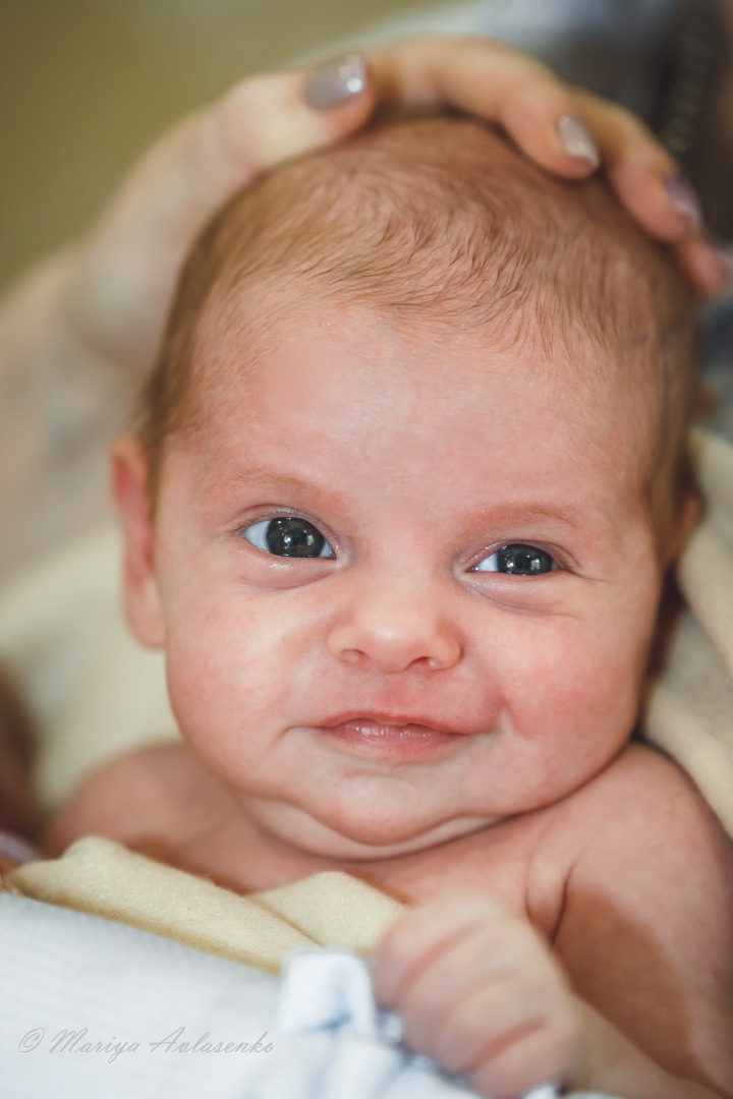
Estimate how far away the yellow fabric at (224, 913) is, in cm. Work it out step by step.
Edges: (9, 878), (385, 933)
Physical size ≈ 6.6 cm
Size in pixels = √((385 - 9)² + (933 - 878)²) = 380 px
Focal length ≈ 2340 px
Depth = focal length · physical size / size in pixels = 2340 · 6.6 / 380 = 40.6 cm
